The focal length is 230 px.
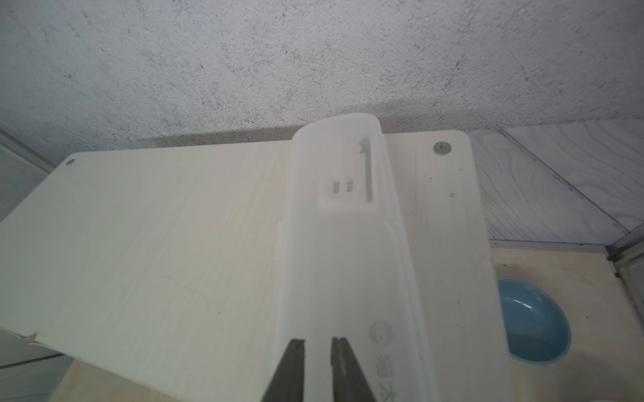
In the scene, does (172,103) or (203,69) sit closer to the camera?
(203,69)

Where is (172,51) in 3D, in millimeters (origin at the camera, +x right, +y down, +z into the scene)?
(-197, -204, 304)

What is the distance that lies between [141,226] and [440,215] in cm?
24.4

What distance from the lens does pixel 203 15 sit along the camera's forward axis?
10.53 inches

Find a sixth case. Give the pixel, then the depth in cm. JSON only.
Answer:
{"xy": [341, 243], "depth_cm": 13.1}

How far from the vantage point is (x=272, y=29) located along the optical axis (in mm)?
262

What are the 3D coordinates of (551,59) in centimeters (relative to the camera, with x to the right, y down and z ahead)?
(22.7, -14.0, 22.0)

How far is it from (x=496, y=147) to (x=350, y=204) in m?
0.296

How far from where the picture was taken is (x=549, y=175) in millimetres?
326

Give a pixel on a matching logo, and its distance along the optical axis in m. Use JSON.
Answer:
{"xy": [380, 330], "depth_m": 0.104}

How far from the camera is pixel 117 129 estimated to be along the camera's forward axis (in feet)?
1.439

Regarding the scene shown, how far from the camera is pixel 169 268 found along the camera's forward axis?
0.169 meters

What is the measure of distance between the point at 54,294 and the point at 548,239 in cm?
68.5

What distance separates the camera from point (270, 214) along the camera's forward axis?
0.562ft

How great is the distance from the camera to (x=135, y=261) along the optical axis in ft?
0.596

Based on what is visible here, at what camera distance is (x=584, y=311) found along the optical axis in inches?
14.59

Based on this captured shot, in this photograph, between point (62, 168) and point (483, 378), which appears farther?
point (62, 168)

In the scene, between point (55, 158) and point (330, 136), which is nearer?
point (330, 136)

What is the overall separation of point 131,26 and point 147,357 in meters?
0.362

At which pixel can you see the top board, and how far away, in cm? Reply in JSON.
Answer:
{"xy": [174, 226], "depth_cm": 19.1}
